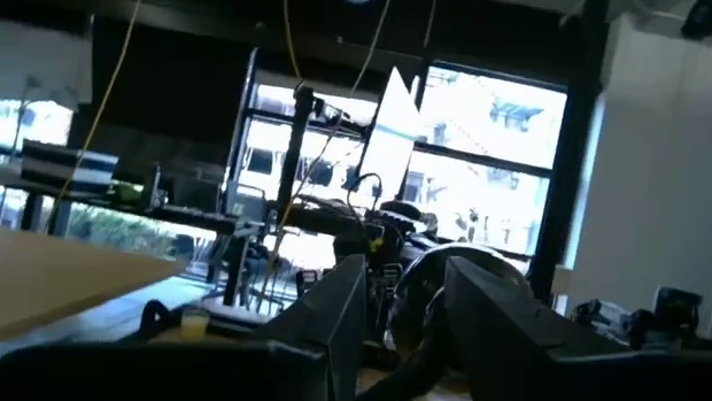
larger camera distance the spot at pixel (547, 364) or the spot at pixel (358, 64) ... The spot at pixel (358, 64).
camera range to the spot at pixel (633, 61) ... 8 feet.
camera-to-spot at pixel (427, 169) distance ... 9 feet.
